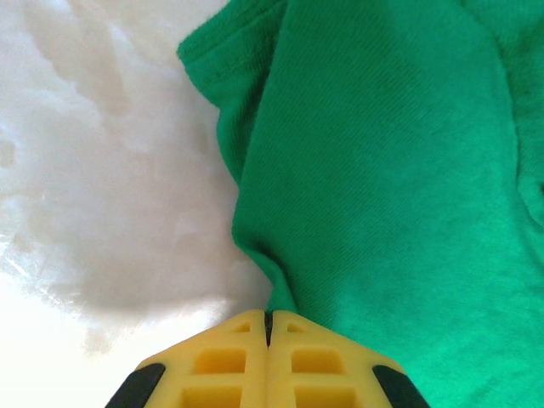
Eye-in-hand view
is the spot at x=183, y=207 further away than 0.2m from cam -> no
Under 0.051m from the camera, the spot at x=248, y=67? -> no
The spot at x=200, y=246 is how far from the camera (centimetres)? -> 9.9cm
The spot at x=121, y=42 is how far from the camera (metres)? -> 0.083m
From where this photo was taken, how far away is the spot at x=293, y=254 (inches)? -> 3.6in
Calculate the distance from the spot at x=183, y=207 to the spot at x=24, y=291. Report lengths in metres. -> 0.047m
